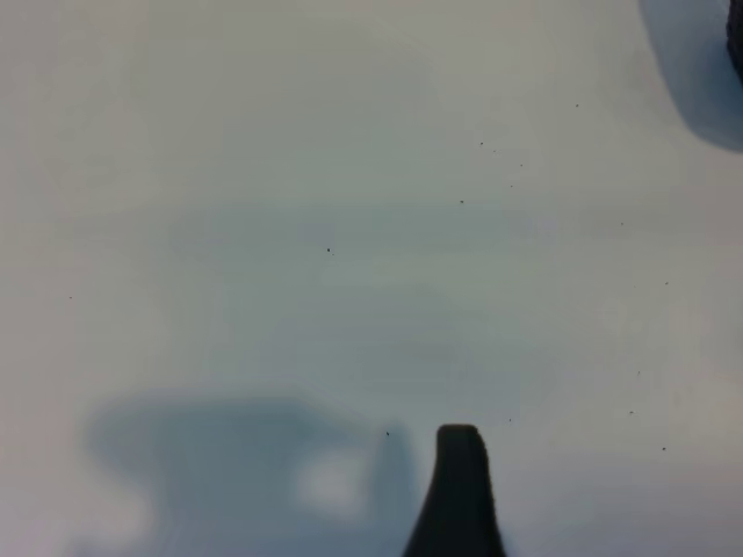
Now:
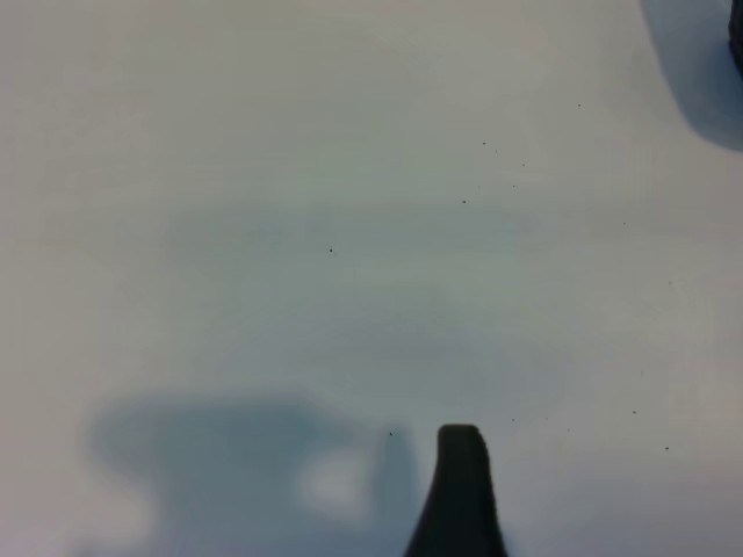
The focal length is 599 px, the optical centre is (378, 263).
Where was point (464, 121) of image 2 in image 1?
[467, 120]
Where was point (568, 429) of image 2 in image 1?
[570, 429]
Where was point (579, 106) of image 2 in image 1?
[582, 105]
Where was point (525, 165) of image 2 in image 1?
[527, 164]
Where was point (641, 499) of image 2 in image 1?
[643, 498]
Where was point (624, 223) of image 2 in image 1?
[626, 222]
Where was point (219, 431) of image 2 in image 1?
[222, 429]
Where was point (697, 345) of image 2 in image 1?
[699, 344]
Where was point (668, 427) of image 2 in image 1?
[670, 426]
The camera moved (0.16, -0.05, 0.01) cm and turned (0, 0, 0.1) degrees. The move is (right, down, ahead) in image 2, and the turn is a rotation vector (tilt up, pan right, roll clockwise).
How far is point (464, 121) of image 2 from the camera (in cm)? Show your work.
Same point in image 1: (467, 120)
Lens distortion: small
Without the rotation = (467, 120) rotated by (0, 0, -0.1) degrees = (467, 120)
Disparity in x = 467 - 464 = 3 px, too small to triangulate
Depth by eye ≈ 37.0 cm
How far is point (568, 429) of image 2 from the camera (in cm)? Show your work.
Same point in image 1: (570, 429)
Lens distortion: small
Without the rotation = (570, 429) rotated by (0, 0, -0.1) degrees = (570, 429)
Disparity in x = 570 - 568 = 2 px, too small to triangulate
Depth by eye ≈ 30.5 cm
